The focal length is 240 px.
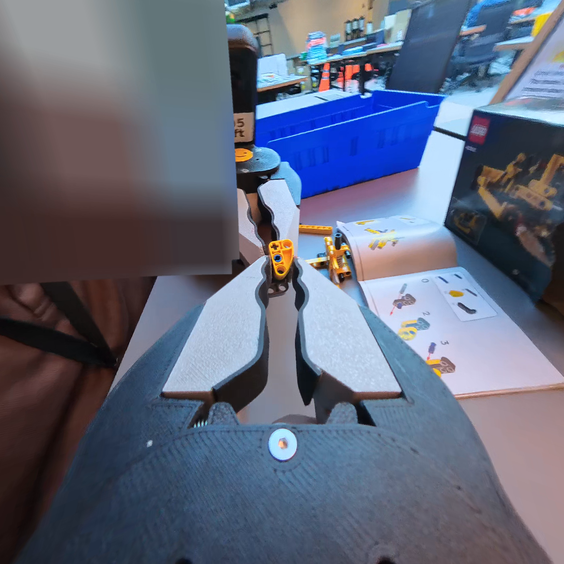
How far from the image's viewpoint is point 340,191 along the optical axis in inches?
16.45

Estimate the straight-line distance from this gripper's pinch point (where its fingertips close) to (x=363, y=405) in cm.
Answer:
10.4

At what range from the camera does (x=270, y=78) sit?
249.7 centimetres

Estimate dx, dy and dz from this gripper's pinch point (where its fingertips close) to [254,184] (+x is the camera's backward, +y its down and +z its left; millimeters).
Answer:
(-64, -75, 25)

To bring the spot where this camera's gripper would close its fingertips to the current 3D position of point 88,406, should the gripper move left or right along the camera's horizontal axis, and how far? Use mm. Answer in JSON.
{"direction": "left", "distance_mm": 172}

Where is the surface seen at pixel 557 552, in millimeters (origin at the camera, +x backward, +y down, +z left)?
(-108, 124, -126)

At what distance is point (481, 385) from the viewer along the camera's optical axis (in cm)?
16.1

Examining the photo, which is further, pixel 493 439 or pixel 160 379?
pixel 493 439

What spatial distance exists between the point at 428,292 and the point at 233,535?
0.772 ft

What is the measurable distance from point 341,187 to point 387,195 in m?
0.081

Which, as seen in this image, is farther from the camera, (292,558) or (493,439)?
(493,439)

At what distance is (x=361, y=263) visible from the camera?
249 millimetres

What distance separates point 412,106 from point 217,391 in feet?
1.493

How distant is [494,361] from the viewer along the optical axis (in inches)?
6.68

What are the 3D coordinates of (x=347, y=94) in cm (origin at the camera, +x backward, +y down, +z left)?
(-131.5, -104.3, -36.2)

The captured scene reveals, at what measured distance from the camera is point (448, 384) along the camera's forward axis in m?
0.165

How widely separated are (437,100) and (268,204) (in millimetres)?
380

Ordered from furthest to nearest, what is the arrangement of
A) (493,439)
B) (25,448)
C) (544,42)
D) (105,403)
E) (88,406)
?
(544,42)
(88,406)
(25,448)
(493,439)
(105,403)

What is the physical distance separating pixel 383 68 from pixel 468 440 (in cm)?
512.3

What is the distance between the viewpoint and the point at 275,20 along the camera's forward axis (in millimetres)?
4859

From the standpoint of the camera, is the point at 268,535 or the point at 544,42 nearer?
the point at 268,535

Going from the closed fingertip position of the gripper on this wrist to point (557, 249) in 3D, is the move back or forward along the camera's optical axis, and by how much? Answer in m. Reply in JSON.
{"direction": "forward", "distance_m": 0.019}

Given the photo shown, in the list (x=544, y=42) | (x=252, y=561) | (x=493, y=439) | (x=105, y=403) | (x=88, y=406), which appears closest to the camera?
(x=252, y=561)

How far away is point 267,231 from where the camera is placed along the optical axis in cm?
22.7

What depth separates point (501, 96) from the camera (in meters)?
0.276

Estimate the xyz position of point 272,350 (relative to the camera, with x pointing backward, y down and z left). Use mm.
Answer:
(-211, 61, 9)

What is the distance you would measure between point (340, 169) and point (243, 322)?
38.5 cm
